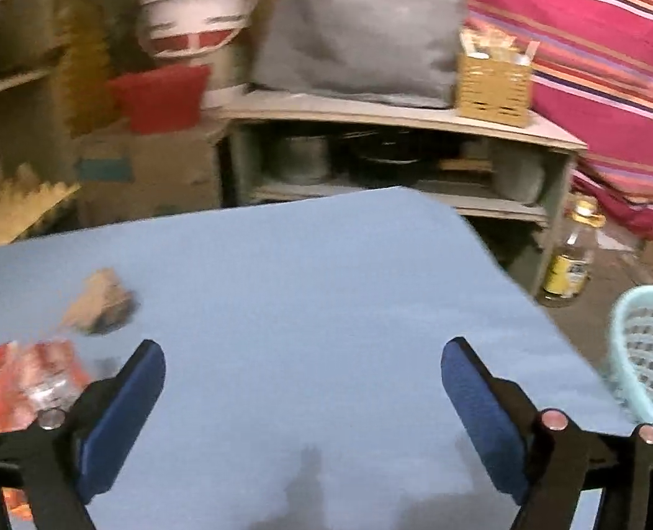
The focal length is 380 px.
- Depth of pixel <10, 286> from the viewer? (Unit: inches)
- Depth: 13.0 in.
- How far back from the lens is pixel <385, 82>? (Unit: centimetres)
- Close to 75.0 cm.
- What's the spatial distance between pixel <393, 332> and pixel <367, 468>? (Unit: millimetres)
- Close to 126 mm.
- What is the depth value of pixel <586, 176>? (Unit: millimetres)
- Close to 1088 mm.
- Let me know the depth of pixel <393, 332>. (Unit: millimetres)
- That's 314 mm.
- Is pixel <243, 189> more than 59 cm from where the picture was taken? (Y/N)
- Y
